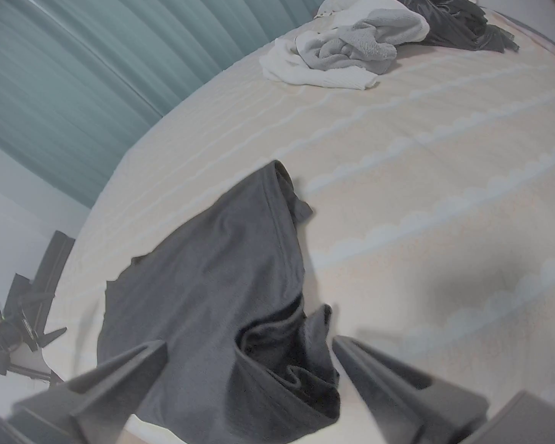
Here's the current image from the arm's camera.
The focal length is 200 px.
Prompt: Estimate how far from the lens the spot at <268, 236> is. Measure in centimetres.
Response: It's roughly 16.5 cm from the lens.

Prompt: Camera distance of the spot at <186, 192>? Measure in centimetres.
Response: I'd estimate 31.7 cm.

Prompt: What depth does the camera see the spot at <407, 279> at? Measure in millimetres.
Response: The depth is 118 mm.

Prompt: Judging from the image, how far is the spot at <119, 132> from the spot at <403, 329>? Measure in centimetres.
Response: 209.3 cm or so.

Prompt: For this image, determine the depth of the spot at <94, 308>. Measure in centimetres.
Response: Maybe 27.8 cm.

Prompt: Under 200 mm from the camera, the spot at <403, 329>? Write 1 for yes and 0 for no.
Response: 1

